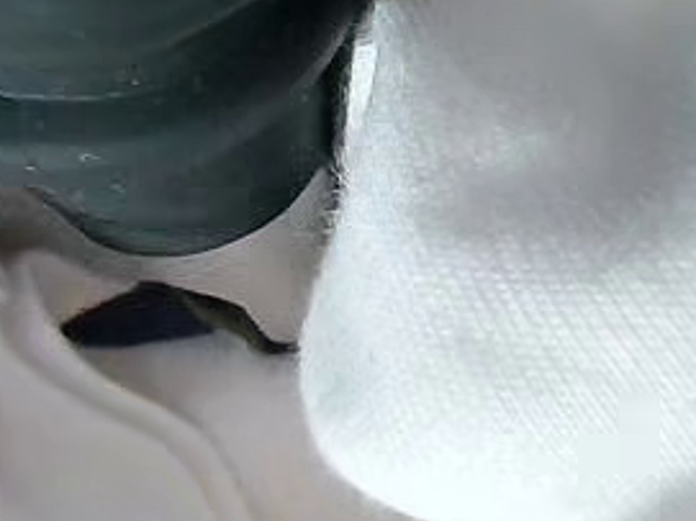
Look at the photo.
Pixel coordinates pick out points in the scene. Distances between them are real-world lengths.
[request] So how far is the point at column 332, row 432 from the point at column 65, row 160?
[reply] approx. 2.8 cm
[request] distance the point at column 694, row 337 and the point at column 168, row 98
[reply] approx. 4.1 cm
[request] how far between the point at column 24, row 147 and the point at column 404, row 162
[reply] approx. 2.8 cm
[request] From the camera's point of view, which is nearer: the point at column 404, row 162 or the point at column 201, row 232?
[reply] the point at column 404, row 162
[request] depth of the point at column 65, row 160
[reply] approx. 6.3 cm
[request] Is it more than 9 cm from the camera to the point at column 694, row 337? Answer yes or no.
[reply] no
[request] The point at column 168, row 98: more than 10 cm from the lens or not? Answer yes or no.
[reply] no
